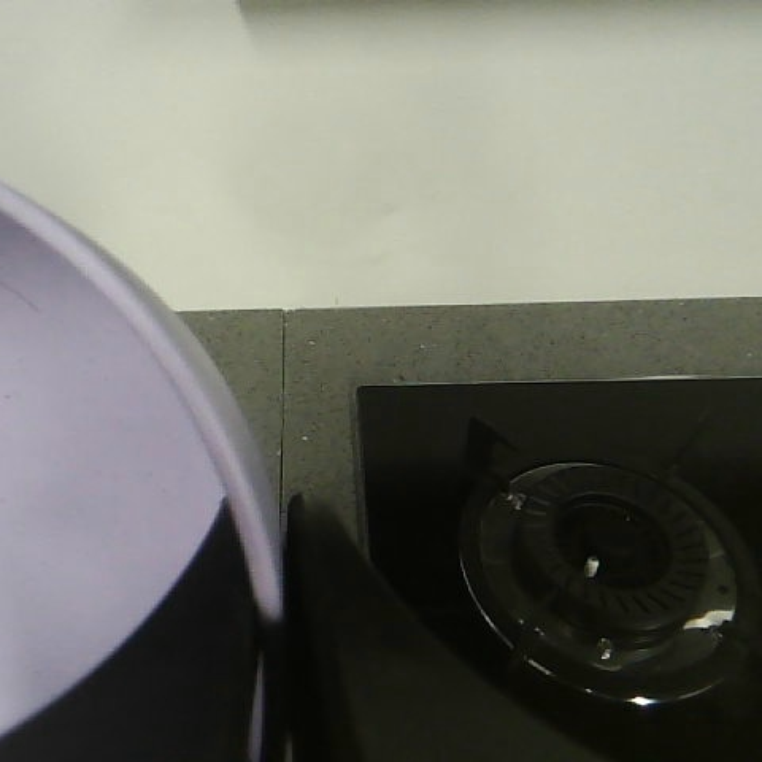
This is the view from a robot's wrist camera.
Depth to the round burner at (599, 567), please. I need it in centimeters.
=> The depth is 46.4 cm.
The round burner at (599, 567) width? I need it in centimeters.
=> Maybe 15.3 cm.
